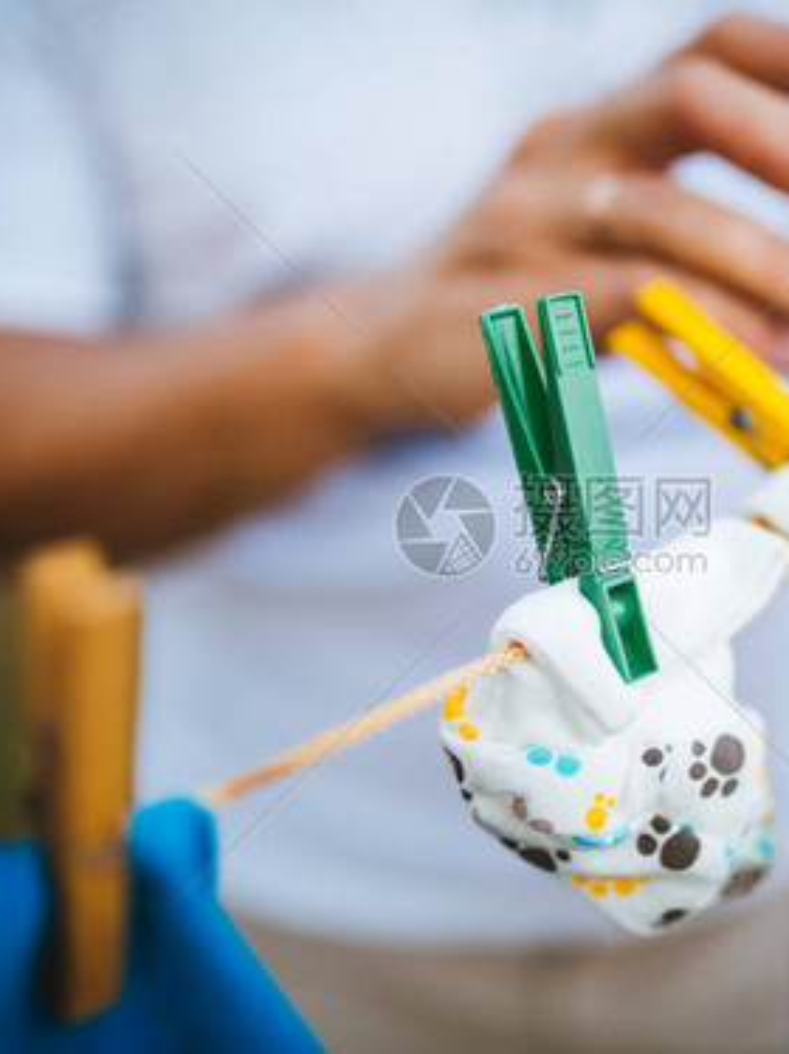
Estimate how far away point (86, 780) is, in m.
0.293
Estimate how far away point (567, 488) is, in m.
0.274
